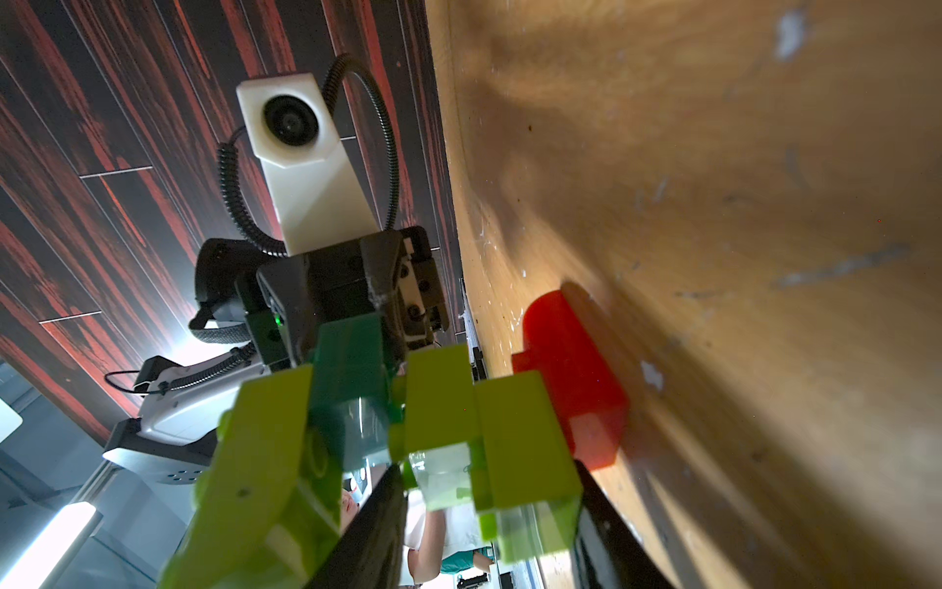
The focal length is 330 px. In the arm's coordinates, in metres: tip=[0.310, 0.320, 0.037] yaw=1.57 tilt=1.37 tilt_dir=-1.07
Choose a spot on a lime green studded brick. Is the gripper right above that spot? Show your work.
Lime green studded brick: at (535, 487)
Going straight down, the gripper lands at: (602, 447)
Gap right in the image ≈ 0.007 m (measured in the arm's xy plane; from this camera angle, the point appears left of the landing spot)
Gap up in the image ≈ 0.028 m (measured in the arm's xy plane; from this camera angle, the point appears below the landing spot)
Image right, in the arm's axes = (cos(yaw), sin(yaw)) = (cos(1.57), sin(1.57)) = (0.001, 1.000)
Image up, in the arm's axes = (-sin(yaw), cos(yaw)) = (-1.000, 0.001)
Move = gap right × image right + gap up × image up = 0.007 × (0.001, 1.000) + 0.028 × (-1.000, 0.001) = (-0.028, 0.007) m
Goal = tip + move = (0.310, 0.320) + (-0.028, 0.007) = (0.282, 0.327) m
Distance to move = √((-0.028)² + 0.007²) = 0.029 m
Lined up (within 0.02 m)? 0.029 ≥ 0.02, so no
